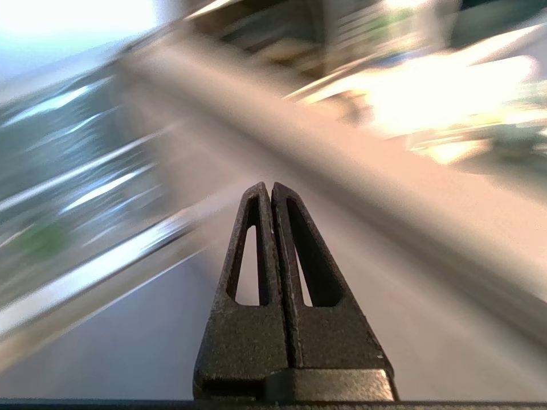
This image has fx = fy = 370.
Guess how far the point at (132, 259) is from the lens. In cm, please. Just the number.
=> 69.5
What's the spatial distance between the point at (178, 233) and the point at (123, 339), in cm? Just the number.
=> 23.4
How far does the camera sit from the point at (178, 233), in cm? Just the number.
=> 72.9
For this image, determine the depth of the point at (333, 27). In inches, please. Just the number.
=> 35.6
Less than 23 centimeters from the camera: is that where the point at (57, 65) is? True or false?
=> False.
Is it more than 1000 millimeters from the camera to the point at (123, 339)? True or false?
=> False.
